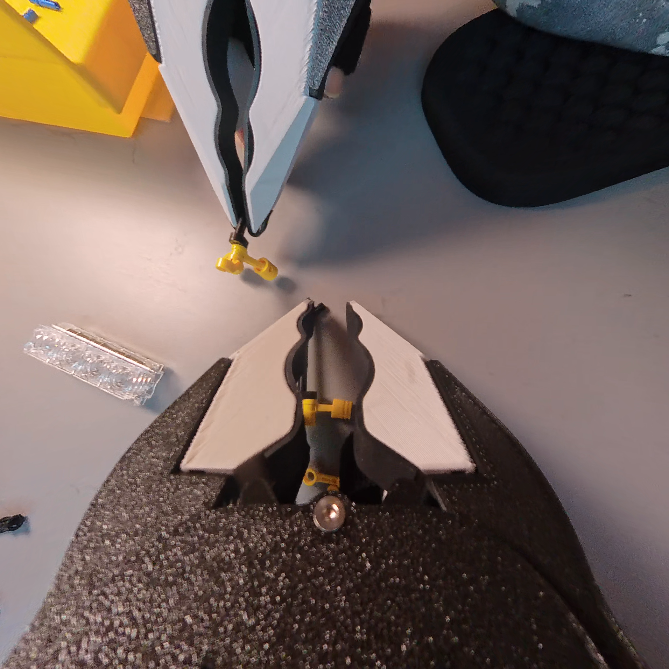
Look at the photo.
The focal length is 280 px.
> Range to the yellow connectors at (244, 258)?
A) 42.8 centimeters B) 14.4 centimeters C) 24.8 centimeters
B) 14.4 centimeters
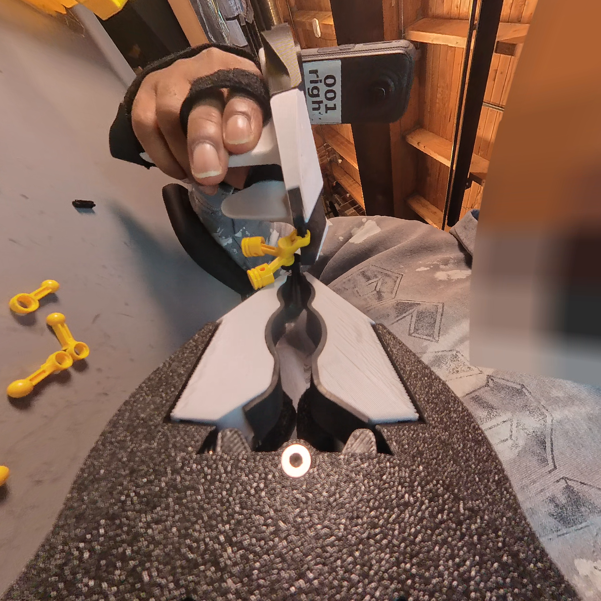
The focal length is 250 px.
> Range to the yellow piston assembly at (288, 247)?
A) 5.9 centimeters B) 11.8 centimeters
B) 11.8 centimeters
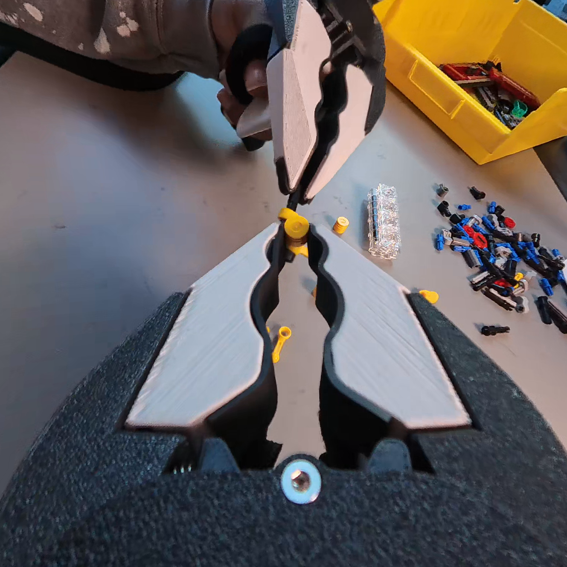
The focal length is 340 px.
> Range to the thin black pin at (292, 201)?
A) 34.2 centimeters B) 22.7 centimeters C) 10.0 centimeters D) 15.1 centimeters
D) 15.1 centimeters
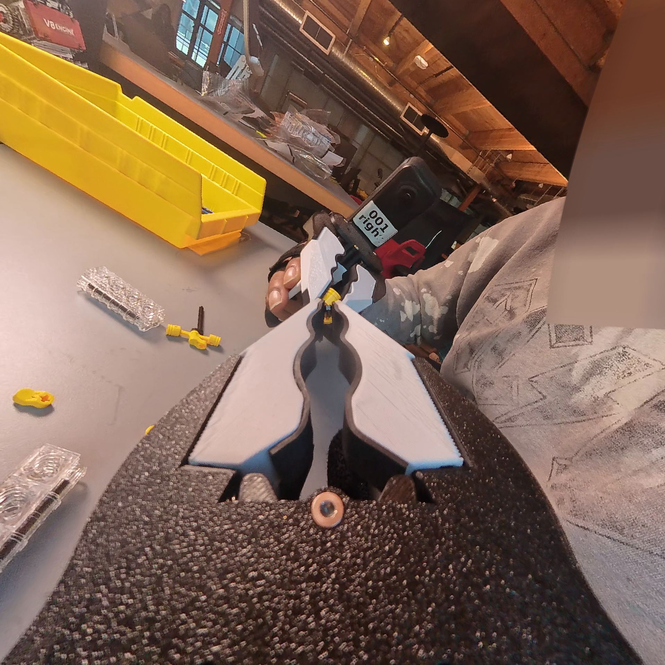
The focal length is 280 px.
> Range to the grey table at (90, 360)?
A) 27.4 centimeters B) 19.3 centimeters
B) 19.3 centimeters
